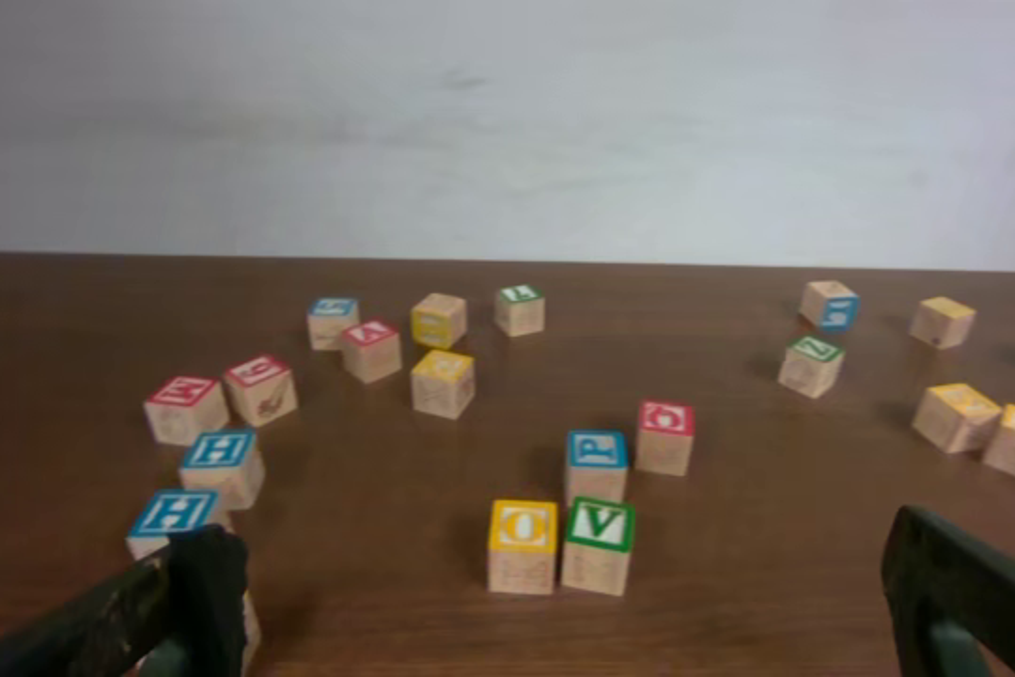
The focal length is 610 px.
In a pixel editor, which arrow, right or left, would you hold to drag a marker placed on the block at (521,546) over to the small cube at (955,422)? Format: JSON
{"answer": "right"}
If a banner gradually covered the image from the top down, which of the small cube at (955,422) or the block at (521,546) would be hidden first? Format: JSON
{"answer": "the small cube"}
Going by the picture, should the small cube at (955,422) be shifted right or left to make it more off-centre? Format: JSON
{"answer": "right"}
